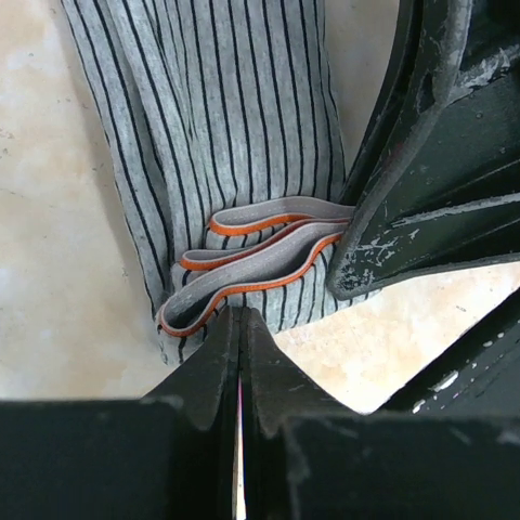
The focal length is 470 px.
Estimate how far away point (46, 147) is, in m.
0.151
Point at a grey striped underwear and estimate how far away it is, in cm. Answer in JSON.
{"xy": [208, 75], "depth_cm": 16.5}
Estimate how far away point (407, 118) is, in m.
0.121
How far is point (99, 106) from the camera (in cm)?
15.5
